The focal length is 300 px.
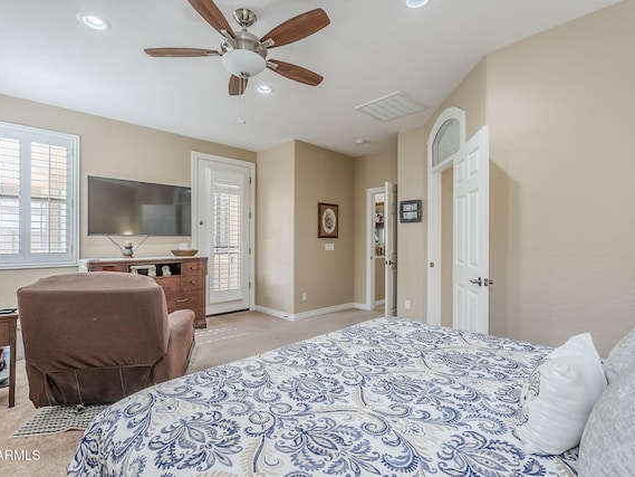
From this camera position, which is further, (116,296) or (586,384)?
(116,296)

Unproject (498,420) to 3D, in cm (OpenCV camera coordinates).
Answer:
(57, 57, 95)

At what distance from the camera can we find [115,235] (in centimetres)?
384

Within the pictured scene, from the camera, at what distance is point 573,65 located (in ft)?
6.74

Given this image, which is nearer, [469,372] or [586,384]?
[586,384]

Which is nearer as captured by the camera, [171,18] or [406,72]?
[171,18]

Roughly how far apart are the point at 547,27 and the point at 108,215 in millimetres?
4696

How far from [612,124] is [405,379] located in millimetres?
2073

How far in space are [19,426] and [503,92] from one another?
4091 millimetres

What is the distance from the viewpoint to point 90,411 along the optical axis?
2043 millimetres

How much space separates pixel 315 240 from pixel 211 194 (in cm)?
178

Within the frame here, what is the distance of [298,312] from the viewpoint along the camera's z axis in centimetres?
469

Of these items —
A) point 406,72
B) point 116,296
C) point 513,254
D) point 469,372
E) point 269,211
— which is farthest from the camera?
point 269,211

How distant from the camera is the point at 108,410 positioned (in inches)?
40.9

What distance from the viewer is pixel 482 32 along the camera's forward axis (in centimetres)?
219

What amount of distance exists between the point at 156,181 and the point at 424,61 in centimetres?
362

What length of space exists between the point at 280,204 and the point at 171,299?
6.84ft

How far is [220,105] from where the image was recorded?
11.2 feet

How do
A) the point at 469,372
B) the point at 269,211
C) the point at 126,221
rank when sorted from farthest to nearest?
1. the point at 269,211
2. the point at 126,221
3. the point at 469,372

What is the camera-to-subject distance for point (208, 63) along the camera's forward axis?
2.57m

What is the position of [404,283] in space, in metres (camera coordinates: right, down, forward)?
(1.20, 0.61, 4.16)

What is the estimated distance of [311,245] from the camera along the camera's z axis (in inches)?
193

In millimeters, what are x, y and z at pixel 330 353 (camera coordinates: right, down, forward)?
(67, 571, 1503)
